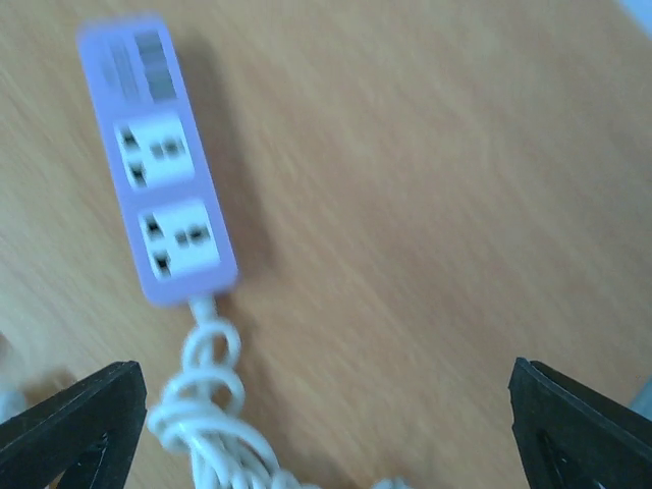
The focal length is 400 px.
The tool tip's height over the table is 0.147m.
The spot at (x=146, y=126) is 0.027m above the table.
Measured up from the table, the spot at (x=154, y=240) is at 0.028m.
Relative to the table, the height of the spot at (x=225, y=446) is 0.020m.
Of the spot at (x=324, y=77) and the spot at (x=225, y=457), the spot at (x=225, y=457) is higher.
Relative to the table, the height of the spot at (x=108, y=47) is 0.027m.
